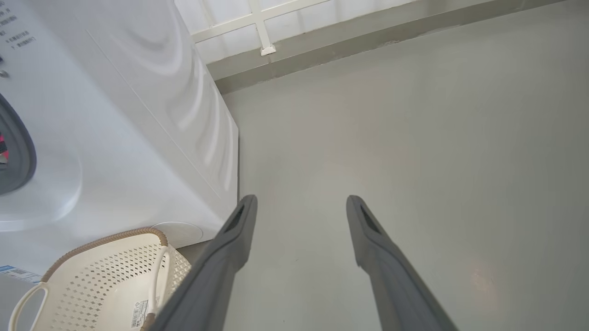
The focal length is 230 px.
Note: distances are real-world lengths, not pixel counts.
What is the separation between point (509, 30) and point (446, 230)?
771 millimetres

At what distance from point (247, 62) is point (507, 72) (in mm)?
844

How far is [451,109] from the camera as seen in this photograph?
553 millimetres

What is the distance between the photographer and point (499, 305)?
30.2 cm

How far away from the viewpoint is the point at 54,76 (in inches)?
8.36

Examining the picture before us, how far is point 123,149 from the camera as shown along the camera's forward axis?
0.934 feet

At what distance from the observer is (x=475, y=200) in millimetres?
401

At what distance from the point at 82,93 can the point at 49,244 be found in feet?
1.249

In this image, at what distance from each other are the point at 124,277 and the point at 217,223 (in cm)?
25.5

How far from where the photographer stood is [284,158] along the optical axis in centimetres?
60.0

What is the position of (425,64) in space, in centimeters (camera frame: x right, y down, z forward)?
(41.8, -31.6, 69.4)

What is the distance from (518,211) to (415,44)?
657 millimetres

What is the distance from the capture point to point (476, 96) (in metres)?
0.555

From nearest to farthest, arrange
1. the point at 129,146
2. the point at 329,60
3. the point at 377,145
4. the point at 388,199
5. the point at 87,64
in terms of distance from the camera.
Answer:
1. the point at 87,64
2. the point at 129,146
3. the point at 388,199
4. the point at 377,145
5. the point at 329,60

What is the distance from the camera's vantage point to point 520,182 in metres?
0.399

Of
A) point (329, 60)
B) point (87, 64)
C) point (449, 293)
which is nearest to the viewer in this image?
point (87, 64)

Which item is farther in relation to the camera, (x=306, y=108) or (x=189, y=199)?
(x=306, y=108)

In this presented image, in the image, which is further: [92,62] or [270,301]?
[270,301]

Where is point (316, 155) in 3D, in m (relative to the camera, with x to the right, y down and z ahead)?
(0.061, -0.023, 0.576)

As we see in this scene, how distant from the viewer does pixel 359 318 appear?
33.9 centimetres

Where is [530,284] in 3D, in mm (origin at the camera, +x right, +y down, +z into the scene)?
(343, 172, 304)

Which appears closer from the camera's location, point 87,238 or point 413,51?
point 87,238

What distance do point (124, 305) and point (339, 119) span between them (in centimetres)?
66.8
